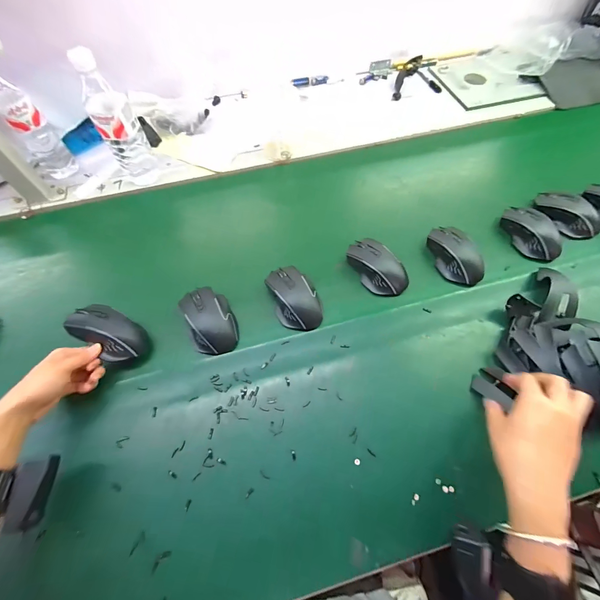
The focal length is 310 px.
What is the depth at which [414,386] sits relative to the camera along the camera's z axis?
450 mm

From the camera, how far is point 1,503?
328 millimetres

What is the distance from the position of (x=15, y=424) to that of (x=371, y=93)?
0.969m

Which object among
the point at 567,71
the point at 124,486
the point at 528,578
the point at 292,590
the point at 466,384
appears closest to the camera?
the point at 528,578

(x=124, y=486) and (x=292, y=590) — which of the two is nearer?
(x=292, y=590)

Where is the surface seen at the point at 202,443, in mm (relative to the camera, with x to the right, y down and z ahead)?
(-128, 189, 412)

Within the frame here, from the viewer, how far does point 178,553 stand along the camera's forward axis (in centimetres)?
35.9

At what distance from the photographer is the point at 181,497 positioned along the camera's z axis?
38.3 centimetres

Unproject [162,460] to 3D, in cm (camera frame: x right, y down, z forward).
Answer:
(-17.7, 20.7, 40.3)

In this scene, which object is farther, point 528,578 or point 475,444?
point 475,444

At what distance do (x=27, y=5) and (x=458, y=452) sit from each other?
1.019m

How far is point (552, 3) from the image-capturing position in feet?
2.657

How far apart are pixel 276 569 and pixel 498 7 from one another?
1.273m

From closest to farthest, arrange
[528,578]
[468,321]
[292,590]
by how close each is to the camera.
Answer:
[528,578] < [292,590] < [468,321]

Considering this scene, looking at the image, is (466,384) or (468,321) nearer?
(466,384)

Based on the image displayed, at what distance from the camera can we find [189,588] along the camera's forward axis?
13.61 inches

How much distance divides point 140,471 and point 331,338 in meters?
0.308

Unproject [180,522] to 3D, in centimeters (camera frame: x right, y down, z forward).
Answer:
(-14.2, 26.5, 37.2)

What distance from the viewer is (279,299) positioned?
49.0cm

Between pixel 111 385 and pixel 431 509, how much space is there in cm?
46.4

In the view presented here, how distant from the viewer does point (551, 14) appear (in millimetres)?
824

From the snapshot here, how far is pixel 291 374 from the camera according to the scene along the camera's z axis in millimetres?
453

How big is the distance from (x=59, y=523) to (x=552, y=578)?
521mm
